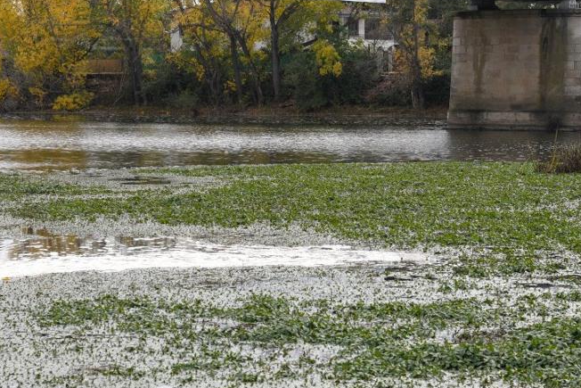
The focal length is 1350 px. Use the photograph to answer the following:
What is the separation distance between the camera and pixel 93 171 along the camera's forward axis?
2789cm

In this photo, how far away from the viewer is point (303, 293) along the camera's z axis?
10924 mm

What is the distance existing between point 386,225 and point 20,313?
7.16 m

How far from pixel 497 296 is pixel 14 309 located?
12.2 feet

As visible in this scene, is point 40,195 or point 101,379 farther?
point 40,195

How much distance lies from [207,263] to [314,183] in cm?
1080

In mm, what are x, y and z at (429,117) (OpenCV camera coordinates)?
(8136, -4500, 79023)

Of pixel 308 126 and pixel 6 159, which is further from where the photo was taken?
pixel 308 126

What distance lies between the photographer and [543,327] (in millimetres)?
9076

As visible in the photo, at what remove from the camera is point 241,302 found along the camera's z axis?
10.4m

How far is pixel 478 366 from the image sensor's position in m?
8.00

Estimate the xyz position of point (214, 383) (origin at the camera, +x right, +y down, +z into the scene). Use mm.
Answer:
(-424, 1061, 7648)

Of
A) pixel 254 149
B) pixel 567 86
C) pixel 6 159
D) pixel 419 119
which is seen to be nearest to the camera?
pixel 6 159

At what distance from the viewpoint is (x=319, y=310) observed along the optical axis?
32.5 feet

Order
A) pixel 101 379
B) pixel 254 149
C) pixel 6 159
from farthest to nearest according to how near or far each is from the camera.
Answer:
pixel 254 149
pixel 6 159
pixel 101 379

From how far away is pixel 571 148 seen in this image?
87.8ft

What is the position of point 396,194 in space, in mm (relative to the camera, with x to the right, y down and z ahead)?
(1652, 1, 21103)

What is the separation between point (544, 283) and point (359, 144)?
1346 inches

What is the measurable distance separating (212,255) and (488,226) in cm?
409

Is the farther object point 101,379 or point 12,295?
point 12,295

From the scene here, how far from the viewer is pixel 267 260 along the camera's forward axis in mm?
13175

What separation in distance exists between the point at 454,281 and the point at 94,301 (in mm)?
3073

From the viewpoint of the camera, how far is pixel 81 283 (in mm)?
11523
